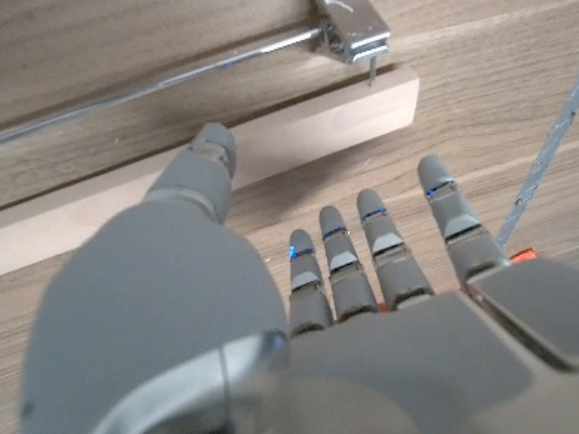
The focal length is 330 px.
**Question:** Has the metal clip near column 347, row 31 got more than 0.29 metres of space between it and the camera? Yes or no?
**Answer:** No.

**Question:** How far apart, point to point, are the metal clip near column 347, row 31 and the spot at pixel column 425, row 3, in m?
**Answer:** 0.073 metres.

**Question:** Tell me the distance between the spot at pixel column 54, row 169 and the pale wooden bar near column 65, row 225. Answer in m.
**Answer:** 0.026 metres.

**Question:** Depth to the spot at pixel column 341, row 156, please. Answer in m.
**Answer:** 0.214 metres.

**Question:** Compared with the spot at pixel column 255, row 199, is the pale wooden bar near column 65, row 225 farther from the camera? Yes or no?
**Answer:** No.

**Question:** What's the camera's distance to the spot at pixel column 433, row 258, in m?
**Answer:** 0.326 metres.

